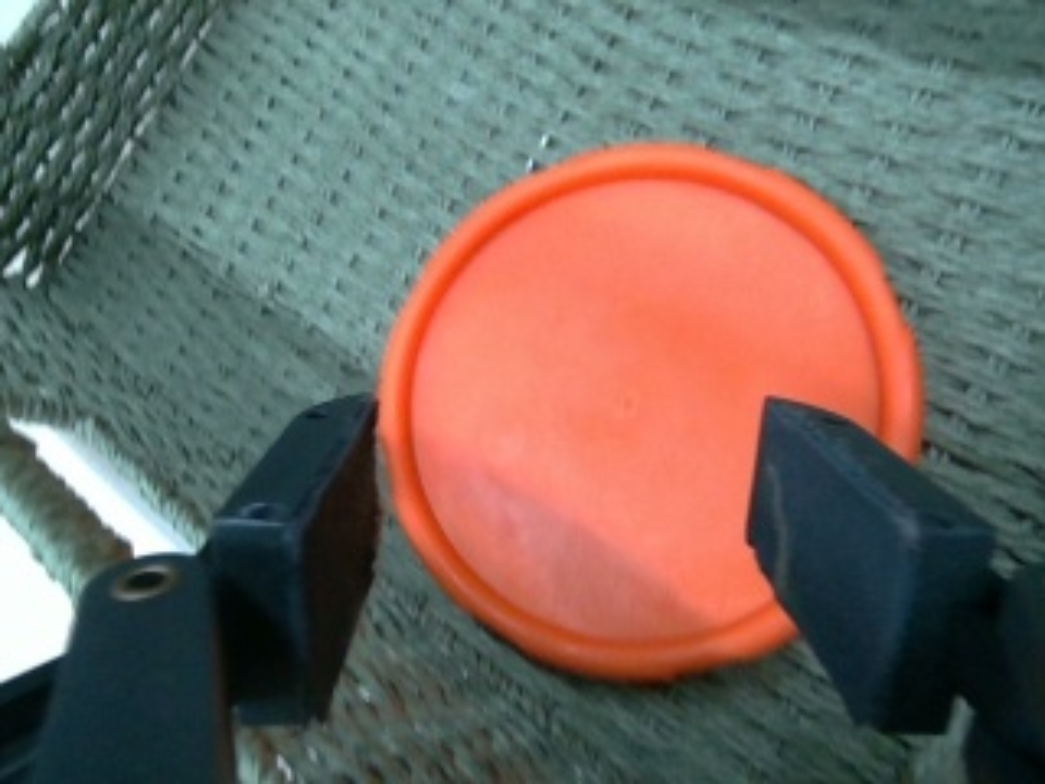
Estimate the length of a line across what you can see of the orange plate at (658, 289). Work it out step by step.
True size ≈ 14.8 cm
Edges: (492, 625), (791, 181)
Size in pixels = sqrt((791 - 492)^2 + (625 - 181)^2) = 535 px
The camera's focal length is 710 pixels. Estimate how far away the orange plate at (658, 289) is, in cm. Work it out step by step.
Distance from the camera = focal length * true size / size in pixels = 710 * 14.8 / 535 = 19.6 cm
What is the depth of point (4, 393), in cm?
19.2
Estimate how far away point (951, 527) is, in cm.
6.7
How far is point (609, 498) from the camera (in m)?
0.20
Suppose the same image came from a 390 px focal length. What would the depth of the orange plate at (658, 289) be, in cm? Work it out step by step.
Distance from the camera = focal length * true size / size in pixels = 390 * 14.8 / 535 = 10.8 cm
